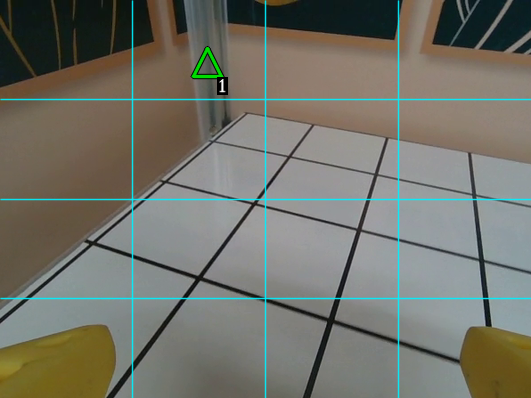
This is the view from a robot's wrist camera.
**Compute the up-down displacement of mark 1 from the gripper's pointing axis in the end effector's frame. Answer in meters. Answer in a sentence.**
I'd say 0.048 m up.

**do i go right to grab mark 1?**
No.

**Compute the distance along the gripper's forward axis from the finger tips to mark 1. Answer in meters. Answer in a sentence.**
It's 0.429 m.

